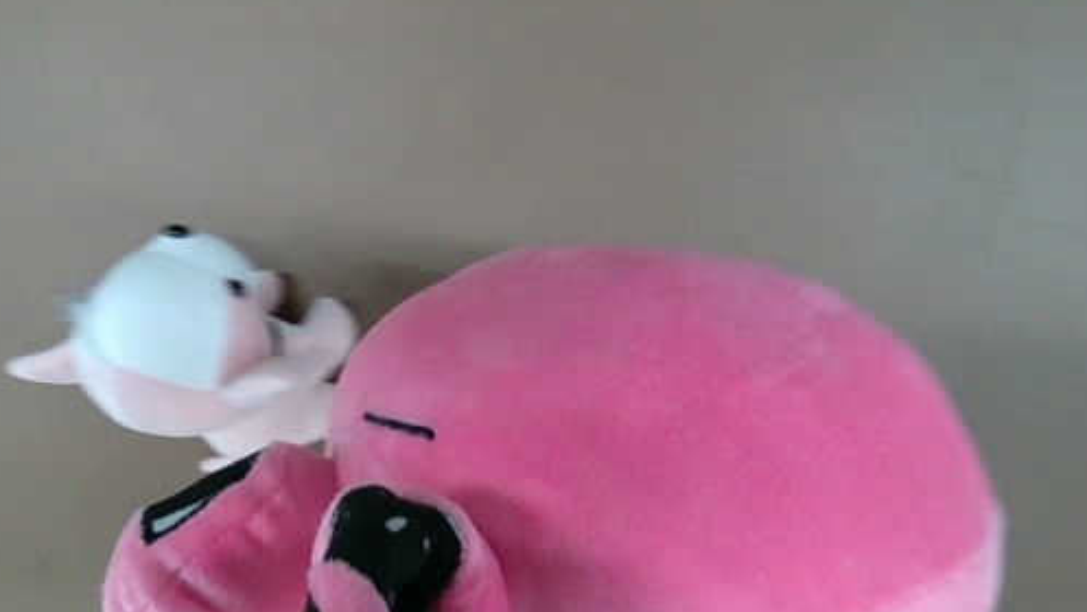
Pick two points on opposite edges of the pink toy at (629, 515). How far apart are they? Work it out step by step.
True size ≈ 18.6 cm
Endpoints: (107, 601), (979, 459)
Size in the image = sqrt((979 - 107)^2 + (601 - 459)^2) = 883 px
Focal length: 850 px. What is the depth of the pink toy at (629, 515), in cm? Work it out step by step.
Distance = focal length * true size / size in the image = 850 * 18.6 / 883 = 17.9 cm
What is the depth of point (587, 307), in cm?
20.2
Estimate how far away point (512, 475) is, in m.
0.18
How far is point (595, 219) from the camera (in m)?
0.49
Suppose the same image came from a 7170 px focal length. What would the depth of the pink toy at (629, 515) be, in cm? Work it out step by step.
Distance = focal length * true size / size in the image = 7170 * 18.6 / 883 = 151.0 cm
